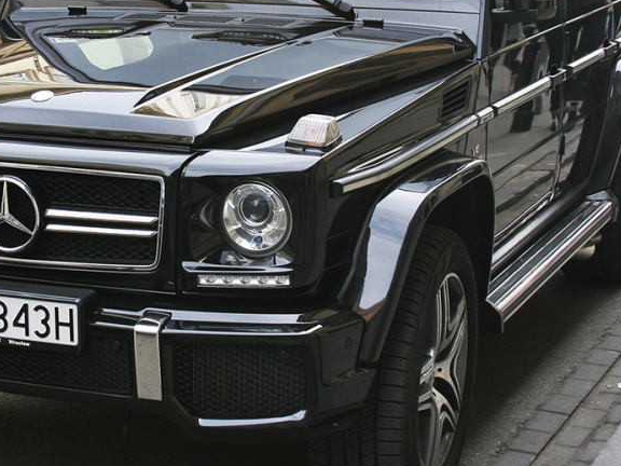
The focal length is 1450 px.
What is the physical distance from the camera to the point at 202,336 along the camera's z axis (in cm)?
346

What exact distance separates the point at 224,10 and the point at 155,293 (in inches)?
54.9

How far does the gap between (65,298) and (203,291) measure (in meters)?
0.34

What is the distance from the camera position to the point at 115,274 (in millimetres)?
3596

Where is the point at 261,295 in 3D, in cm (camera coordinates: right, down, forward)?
(-12, 15, 355)

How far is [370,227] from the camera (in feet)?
12.1

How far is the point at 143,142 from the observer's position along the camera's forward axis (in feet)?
11.7

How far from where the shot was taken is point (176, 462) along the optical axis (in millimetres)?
4574

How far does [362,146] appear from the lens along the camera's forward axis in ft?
12.3

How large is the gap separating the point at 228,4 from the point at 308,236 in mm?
1424

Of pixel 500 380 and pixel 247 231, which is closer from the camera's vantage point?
pixel 247 231

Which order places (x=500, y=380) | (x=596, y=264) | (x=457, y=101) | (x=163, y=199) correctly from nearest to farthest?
(x=163, y=199)
(x=457, y=101)
(x=500, y=380)
(x=596, y=264)

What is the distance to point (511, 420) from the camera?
5108 millimetres

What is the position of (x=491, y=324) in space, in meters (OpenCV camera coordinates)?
(0.55, 0.28, 4.53)

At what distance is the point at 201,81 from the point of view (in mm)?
3870

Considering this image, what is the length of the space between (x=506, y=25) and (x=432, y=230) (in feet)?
3.35

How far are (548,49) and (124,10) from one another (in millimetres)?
1560

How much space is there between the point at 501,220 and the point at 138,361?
1737mm

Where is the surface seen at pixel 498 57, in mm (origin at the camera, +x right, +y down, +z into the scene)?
(608, -569, 4748)

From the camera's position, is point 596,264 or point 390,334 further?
point 596,264

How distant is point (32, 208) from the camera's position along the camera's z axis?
362 cm

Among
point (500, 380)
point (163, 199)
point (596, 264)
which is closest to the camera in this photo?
point (163, 199)

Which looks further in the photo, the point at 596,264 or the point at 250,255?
the point at 596,264
